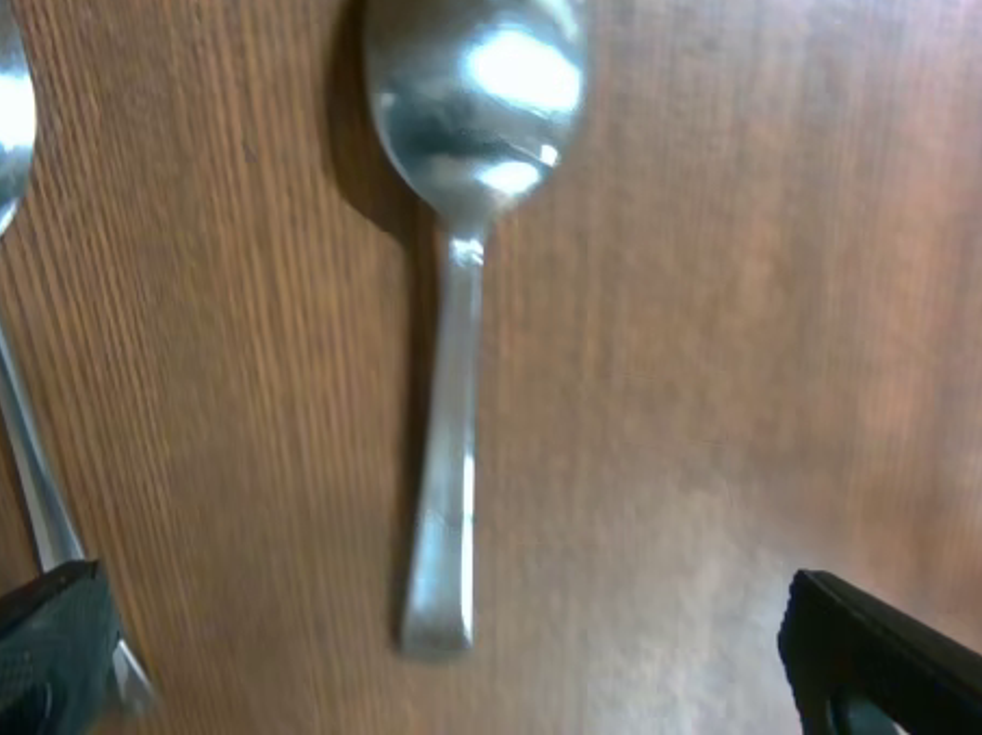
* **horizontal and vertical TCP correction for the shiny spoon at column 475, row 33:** Right 0.2 inches, up 2.7 inches.
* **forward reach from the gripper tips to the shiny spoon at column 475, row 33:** 2.7 inches.
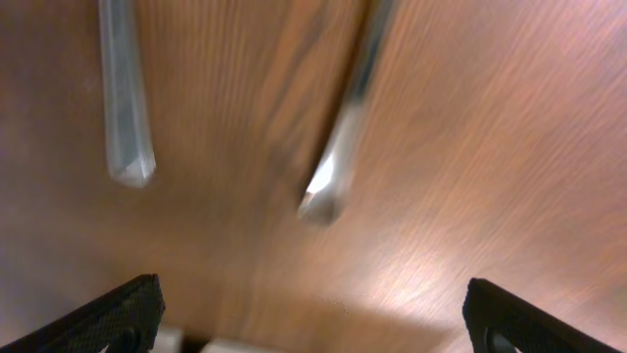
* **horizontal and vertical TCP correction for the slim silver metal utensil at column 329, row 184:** Right 0.4 inches, up 0.1 inches.
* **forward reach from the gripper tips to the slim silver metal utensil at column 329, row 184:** 2.7 inches.
